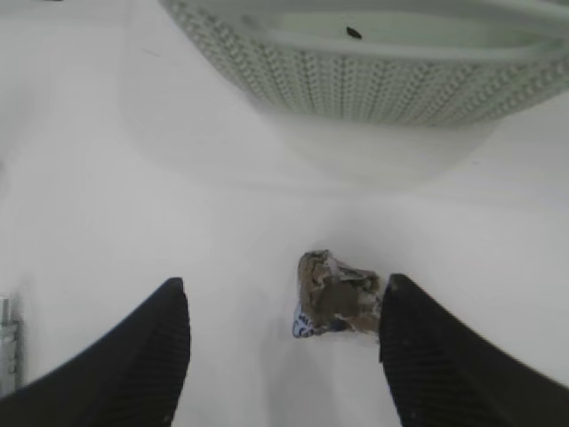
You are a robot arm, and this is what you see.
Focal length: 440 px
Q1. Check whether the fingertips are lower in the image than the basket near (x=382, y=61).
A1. yes

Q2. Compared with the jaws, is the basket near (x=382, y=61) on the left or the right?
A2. right

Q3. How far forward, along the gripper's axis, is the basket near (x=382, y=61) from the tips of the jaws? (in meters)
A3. 0.016 meters

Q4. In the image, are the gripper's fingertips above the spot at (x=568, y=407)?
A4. yes

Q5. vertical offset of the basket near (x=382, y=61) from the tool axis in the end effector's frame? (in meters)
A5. up by 0.058 meters

